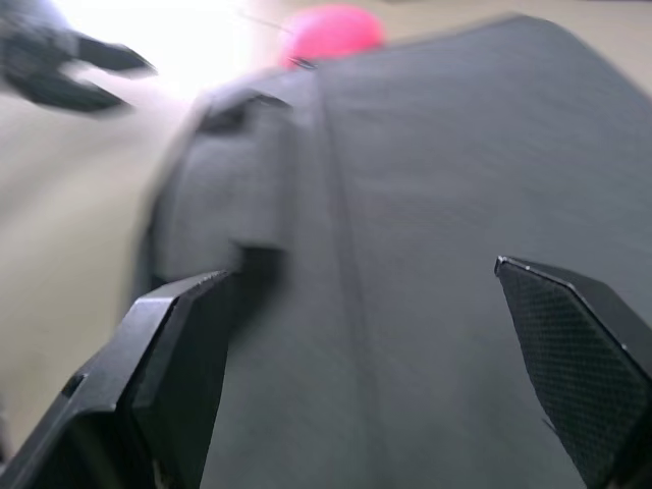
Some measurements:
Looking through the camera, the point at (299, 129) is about two hundred seventy-one millimetres away.
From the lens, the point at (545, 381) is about eighty millimetres away.
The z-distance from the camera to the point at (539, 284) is eighty-two millimetres.
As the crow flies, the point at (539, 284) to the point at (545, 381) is twenty millimetres.
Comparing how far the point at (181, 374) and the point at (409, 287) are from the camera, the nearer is the point at (181, 374).
